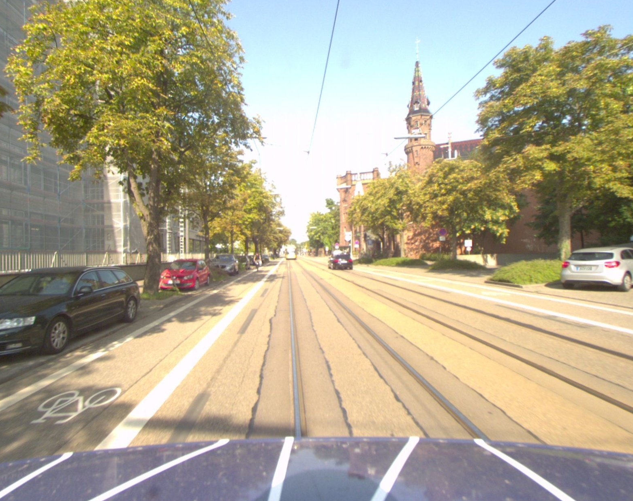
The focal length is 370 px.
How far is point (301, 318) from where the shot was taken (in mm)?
9085

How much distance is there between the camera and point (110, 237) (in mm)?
29585

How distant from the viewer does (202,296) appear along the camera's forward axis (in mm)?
15158

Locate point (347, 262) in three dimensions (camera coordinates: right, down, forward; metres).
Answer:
(2.29, 0.97, 30.02)

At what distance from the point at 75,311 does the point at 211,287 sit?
12689 mm

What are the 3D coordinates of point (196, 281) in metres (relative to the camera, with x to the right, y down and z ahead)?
(-5.52, 1.43, 16.34)

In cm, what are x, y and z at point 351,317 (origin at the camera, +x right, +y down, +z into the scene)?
(85, 169, 943)

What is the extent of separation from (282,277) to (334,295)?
10.1m

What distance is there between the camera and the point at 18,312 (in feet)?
18.8

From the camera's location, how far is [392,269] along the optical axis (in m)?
33.0

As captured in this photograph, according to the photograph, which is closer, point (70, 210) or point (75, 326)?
point (75, 326)

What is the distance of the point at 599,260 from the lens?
12806 mm

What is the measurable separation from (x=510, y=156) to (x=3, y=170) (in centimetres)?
2740

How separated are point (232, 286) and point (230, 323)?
1074cm

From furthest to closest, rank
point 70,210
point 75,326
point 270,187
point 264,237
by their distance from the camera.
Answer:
1. point 264,237
2. point 270,187
3. point 70,210
4. point 75,326

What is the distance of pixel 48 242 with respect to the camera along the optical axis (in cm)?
2367

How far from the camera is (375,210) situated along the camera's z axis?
39.7 metres

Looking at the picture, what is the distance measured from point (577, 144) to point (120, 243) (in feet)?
95.7

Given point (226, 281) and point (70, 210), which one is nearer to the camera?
point (226, 281)

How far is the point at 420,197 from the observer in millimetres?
28896

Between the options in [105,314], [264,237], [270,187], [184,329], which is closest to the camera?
[105,314]

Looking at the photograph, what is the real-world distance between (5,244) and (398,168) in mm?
35982

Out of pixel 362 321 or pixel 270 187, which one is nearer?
pixel 362 321
